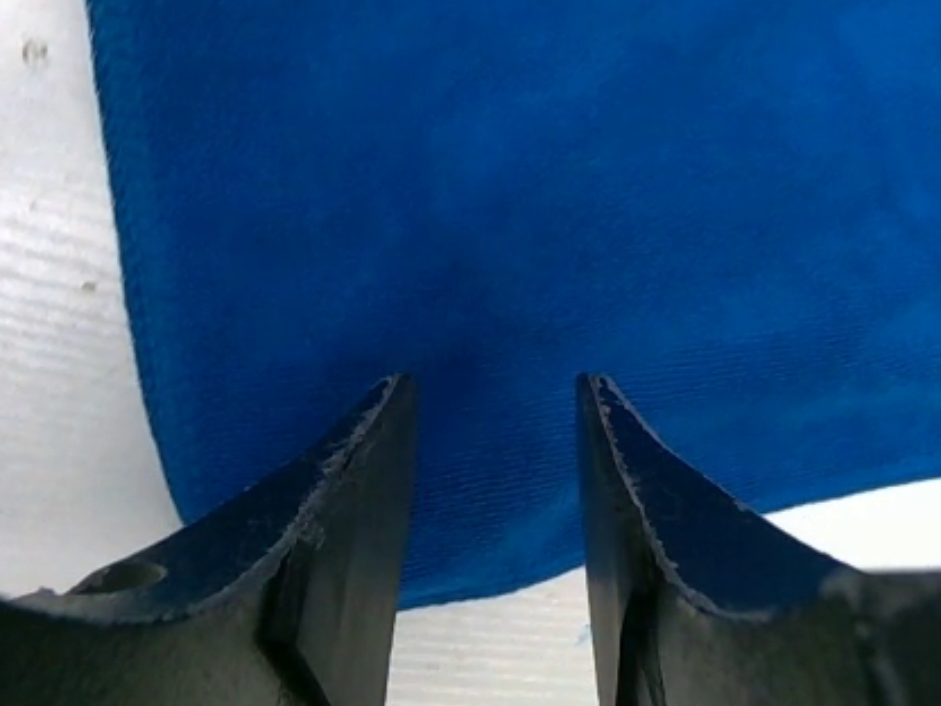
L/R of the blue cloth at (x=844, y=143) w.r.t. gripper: Right.
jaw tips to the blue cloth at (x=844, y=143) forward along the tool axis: 6.0 cm.
